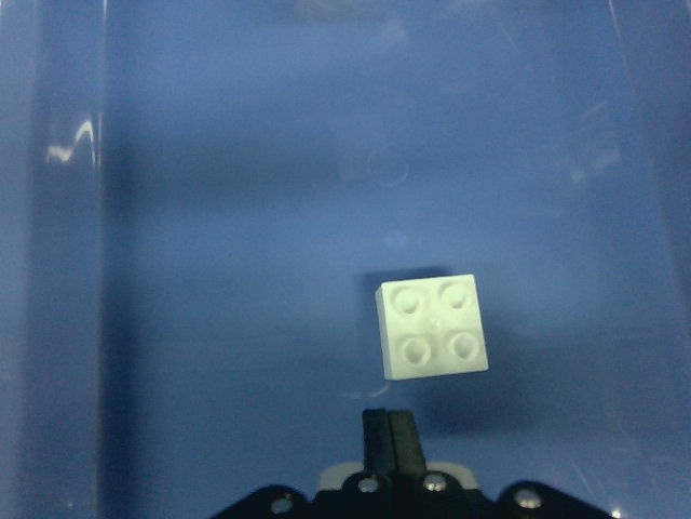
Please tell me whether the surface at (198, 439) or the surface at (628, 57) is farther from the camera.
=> The surface at (628, 57).
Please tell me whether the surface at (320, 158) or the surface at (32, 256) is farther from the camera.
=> The surface at (320, 158).
